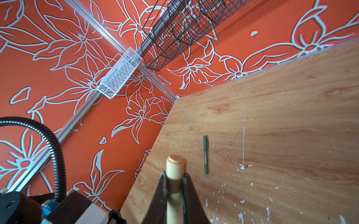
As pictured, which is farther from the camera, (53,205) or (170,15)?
(170,15)

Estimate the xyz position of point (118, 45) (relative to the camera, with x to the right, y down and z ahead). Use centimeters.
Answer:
(-34.9, -36.8, 77.8)

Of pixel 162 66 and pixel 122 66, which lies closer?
pixel 162 66

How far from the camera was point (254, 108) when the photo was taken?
1.392 feet

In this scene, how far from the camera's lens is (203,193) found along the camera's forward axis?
0.384 meters

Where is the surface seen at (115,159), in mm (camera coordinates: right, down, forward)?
(-333, 270, 706)

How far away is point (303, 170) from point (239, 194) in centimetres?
14.3

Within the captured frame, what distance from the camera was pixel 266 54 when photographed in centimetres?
47.7

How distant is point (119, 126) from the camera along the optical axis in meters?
0.741

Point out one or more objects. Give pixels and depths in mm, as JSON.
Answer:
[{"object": "dark green pen", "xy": [205, 155], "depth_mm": 448}, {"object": "tan cap", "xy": [174, 165], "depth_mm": 84}]

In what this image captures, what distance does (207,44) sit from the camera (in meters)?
0.552

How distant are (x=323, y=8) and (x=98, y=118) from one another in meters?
0.931

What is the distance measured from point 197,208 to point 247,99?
1.604 ft

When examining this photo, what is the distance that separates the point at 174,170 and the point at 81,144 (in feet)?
2.373

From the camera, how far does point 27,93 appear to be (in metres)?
0.542

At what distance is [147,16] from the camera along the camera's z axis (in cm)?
56.4

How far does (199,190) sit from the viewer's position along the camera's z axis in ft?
1.301

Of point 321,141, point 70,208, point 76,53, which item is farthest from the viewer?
point 76,53
